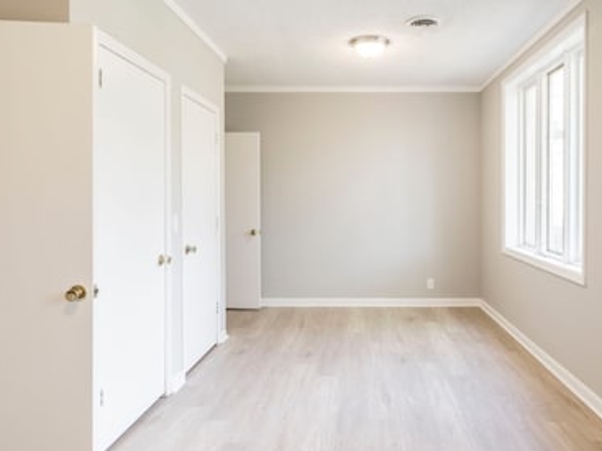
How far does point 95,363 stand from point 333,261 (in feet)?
12.3

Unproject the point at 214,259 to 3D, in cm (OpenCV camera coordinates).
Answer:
(-69, 28, 426)

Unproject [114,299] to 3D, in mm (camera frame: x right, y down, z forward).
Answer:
(-905, 363, 2641)

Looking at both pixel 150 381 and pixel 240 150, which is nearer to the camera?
pixel 150 381

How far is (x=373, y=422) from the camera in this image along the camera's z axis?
2.78 metres

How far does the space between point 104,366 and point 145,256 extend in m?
0.65

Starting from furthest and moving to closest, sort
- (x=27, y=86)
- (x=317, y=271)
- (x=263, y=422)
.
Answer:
(x=317, y=271), (x=263, y=422), (x=27, y=86)

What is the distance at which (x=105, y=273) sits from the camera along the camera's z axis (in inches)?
101

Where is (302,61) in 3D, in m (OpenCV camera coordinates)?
(0.04, -1.52, 4.61)

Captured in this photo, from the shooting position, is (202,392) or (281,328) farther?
(281,328)

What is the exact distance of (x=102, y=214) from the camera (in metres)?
2.50

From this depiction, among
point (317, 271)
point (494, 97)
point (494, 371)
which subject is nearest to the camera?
point (494, 371)

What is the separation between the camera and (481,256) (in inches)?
216

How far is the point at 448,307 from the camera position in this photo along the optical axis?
218 inches

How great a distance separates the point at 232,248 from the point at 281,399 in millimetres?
2663

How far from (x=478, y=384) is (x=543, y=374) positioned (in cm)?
53

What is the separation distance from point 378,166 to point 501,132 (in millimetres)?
1475

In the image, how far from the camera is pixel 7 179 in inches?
84.8

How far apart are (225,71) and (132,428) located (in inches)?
135

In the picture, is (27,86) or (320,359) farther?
(320,359)

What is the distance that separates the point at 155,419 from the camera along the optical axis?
9.87 feet

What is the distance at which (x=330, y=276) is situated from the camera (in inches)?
227

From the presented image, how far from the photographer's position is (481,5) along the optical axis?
10.1 ft
